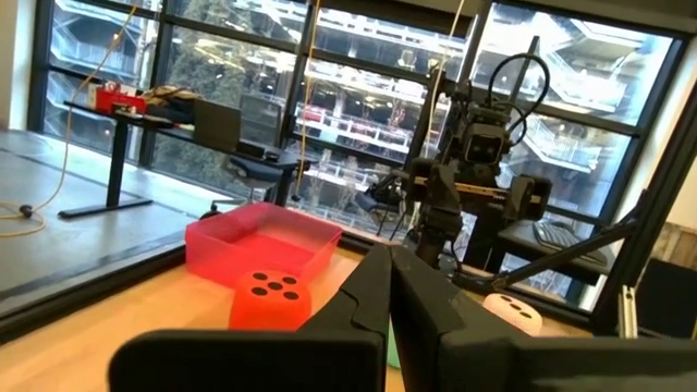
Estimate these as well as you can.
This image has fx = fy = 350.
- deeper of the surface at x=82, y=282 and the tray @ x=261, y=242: The tray @ x=261, y=242
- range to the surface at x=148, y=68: 9.2 feet
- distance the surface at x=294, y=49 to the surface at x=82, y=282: 8.1 feet
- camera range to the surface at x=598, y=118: 7.3 feet
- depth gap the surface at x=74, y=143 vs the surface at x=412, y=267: 9.9 feet
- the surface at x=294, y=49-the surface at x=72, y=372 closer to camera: The surface at x=72, y=372
